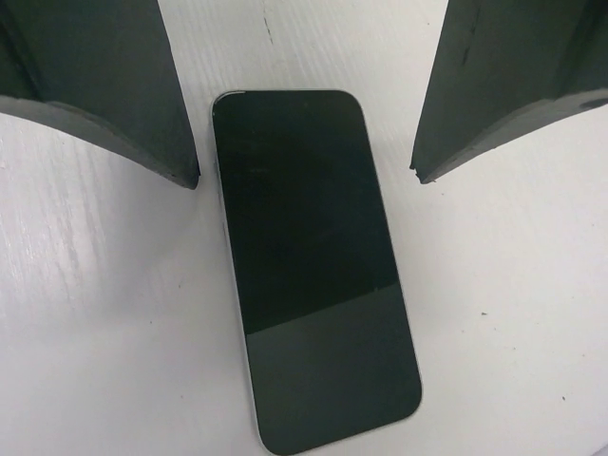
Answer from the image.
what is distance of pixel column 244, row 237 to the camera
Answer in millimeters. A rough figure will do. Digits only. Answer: 148
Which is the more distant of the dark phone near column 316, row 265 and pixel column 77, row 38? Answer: dark phone near column 316, row 265
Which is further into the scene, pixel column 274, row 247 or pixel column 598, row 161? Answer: pixel column 598, row 161
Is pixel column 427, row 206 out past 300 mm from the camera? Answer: no
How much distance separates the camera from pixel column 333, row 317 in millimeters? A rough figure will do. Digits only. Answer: 152
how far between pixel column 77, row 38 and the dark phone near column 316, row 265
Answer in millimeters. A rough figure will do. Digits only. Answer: 111
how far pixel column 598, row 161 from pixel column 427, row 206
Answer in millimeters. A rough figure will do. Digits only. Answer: 140
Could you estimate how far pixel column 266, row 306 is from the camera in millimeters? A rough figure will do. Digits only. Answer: 144
